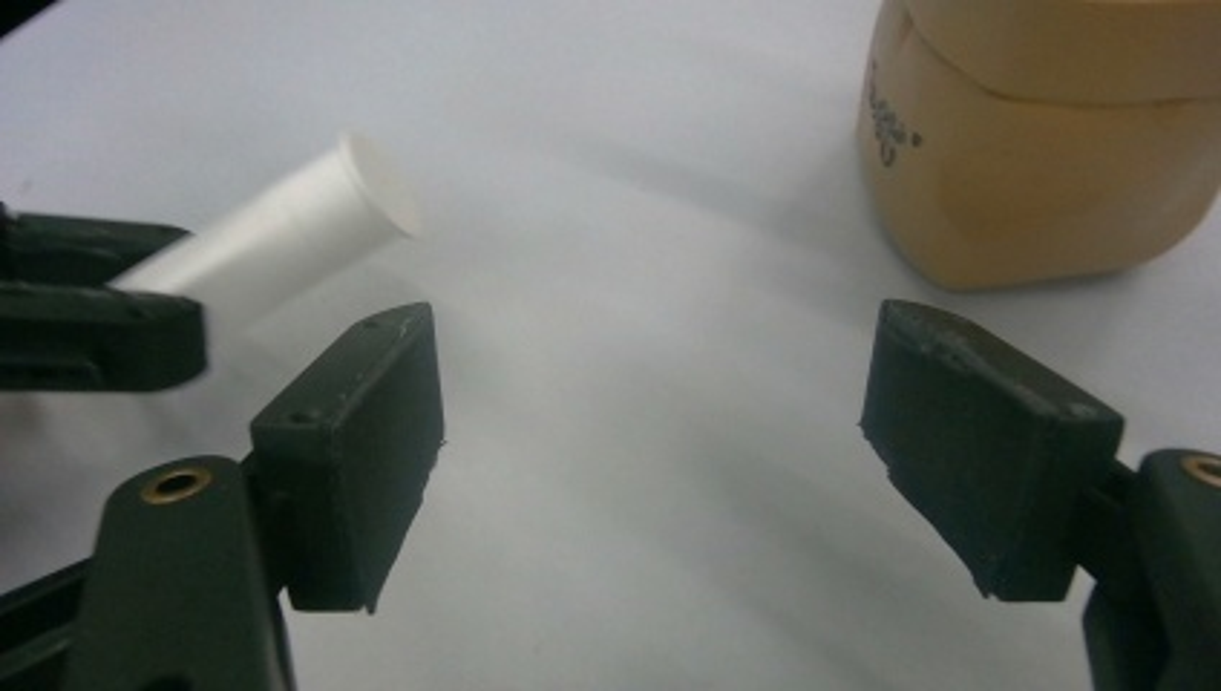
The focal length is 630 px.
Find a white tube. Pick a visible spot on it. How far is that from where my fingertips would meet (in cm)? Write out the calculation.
Where the fingertips would meet: pixel (659, 381), depth ≈ 11.2 cm
White tube: pixel (338, 208), depth ≈ 13.3 cm
Forward = object depth - fingertip depth = 13.3 - 11.2 = 2.1 cm
Right of the fingertips ≈ -6.6 cm
Down from the fingertips ≈ -3.6 cm
Distance = √(forward² + right² + down²) = √(2.1² + (-6.6)² + (-3.6)²) = 7.8 cm
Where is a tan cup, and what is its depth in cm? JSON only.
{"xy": [1041, 122], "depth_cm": 10.6}
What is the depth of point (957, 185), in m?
0.13
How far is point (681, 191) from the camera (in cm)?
18.9
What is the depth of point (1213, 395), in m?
0.13
